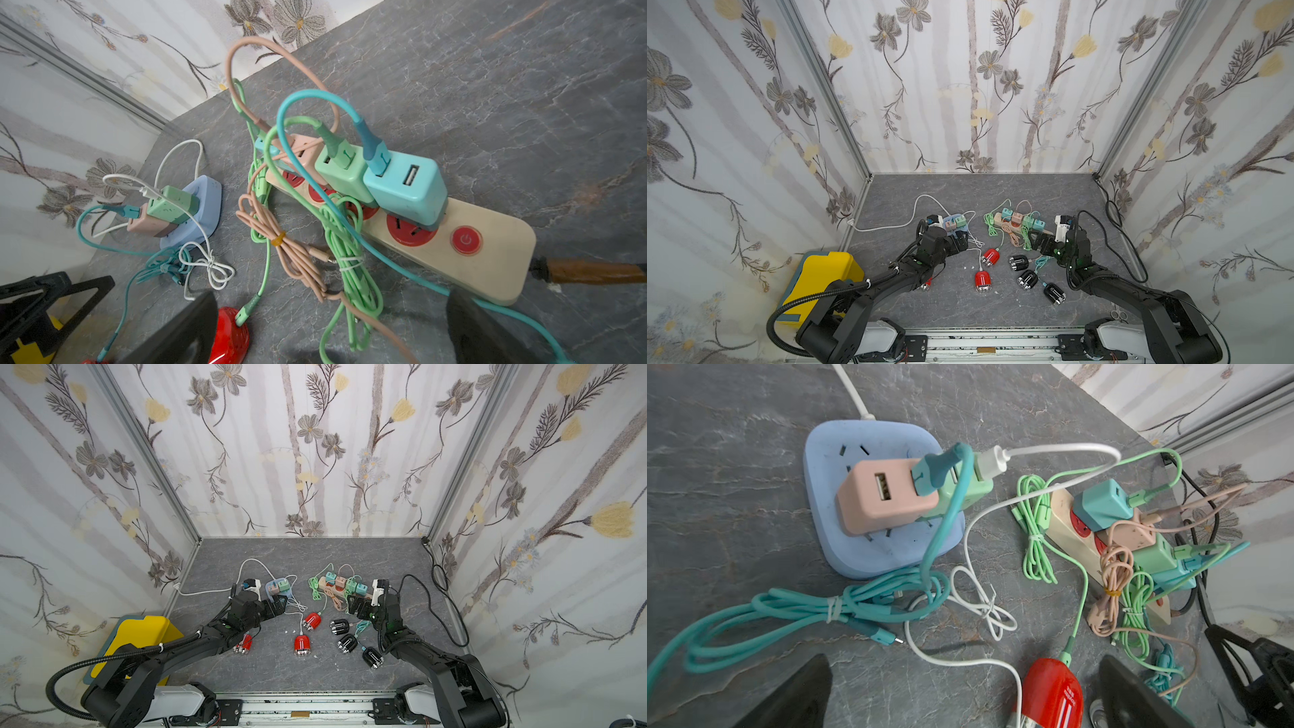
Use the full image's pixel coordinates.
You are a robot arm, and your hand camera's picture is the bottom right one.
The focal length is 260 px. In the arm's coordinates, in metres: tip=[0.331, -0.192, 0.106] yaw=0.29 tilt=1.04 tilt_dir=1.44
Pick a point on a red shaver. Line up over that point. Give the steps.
Red shaver: pixel (1053, 695)
Spot straight below the gripper: (886, 662)
Gap right in the picture ≈ 0.120 m
Gap up in the picture ≈ -0.022 m
Picture right, in the arm's axes = (cos(yaw), sin(yaw)) = (cos(0.29), sin(0.29)) = (0.958, 0.286)
Picture up, in the arm's axes = (-sin(yaw), cos(yaw)) = (-0.286, 0.958)
Move = gap right * picture right + gap up * picture up = 0.120 * (0.958, 0.286) + (-0.022) * (-0.286, 0.958) = (0.121, 0.013) m
Goal = tip + move = (0.331, -0.192) + (0.121, 0.013) = (0.452, -0.179) m
Length of the move = sqrt(0.121^2 + 0.013^2) = 0.122 m
Lined up to begin with (within 0.02 m)? 0.122 >= 0.02, so no
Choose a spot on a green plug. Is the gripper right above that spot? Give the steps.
Green plug: pixel (1068, 648)
Spot straight below the gripper: (886, 662)
Gap right in the picture ≈ 0.159 m
Gap up in the picture ≈ 0.008 m
Picture right, in the arm's axes = (cos(yaw), sin(yaw)) = (cos(0.29), sin(0.29)) = (0.958, 0.286)
Picture up, in the arm's axes = (-sin(yaw), cos(yaw)) = (-0.286, 0.958)
Move = gap right * picture right + gap up * picture up = 0.159 * (0.958, 0.286) + 0.008 * (-0.286, 0.958) = (0.150, 0.053) m
Goal = tip + move = (0.331, -0.192) + (0.150, 0.053) = (0.481, -0.139) m
Length of the move = sqrt(0.150^2 + 0.053^2) = 0.159 m
Lined up (within 0.02 m)? 0.159 >= 0.02, so no
